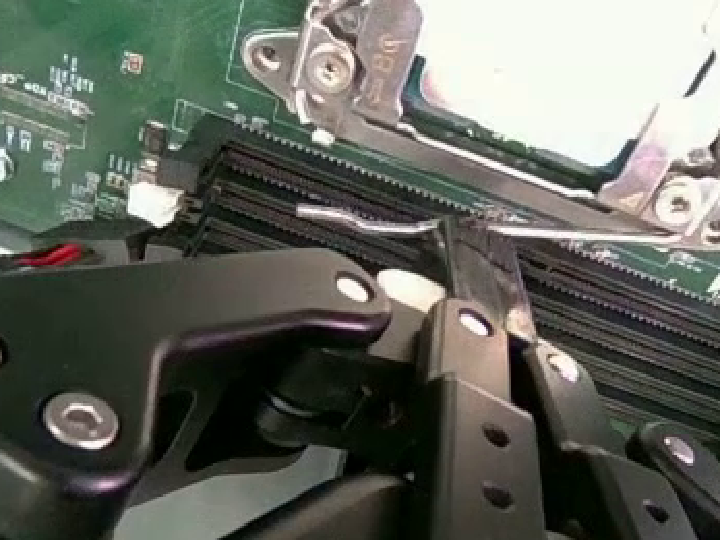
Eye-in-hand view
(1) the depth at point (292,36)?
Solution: ~6.1 in.
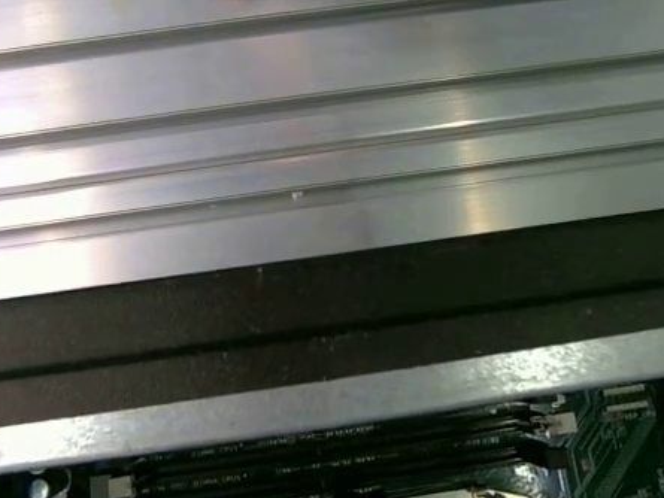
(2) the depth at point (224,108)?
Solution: ~10.0 in.
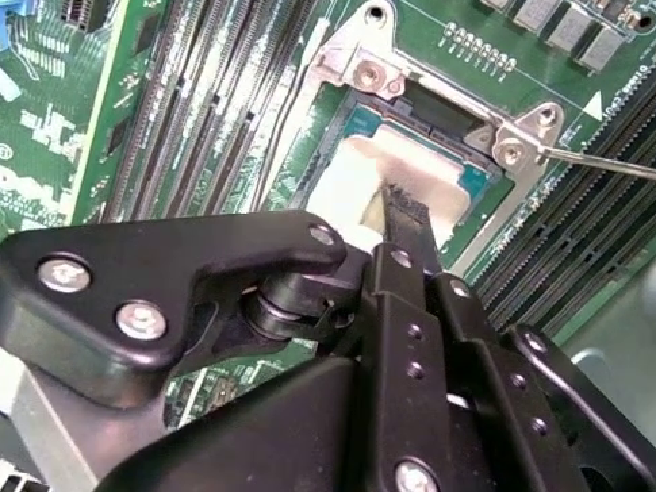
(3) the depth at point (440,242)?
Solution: ~6.6 in.
